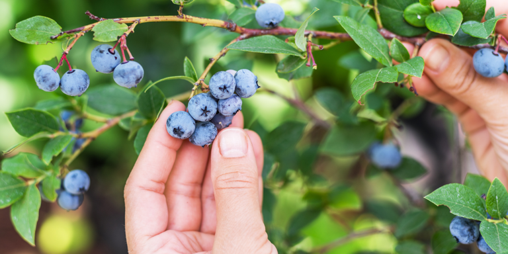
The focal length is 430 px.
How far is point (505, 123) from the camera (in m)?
0.257
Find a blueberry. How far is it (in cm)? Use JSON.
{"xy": [269, 15], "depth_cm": 23.1}
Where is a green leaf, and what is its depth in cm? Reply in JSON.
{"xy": [264, 45], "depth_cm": 20.7}
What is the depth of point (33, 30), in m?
0.197
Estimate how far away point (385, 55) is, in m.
0.218
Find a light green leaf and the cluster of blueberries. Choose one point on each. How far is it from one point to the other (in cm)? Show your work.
Light green leaf: at (26, 214), depth ~ 24.1 cm
Cluster of blueberries: at (81, 77), depth ~ 20.8 cm
Difference across the image ~ 8.6 cm
Depth difference = 24.1 - 20.8 = 3.3 cm
Straight-line distance = sqrt(difference across the image**2 + depth difference**2) = sqrt(8.6**2 + 3.3**2) = 9.2 cm
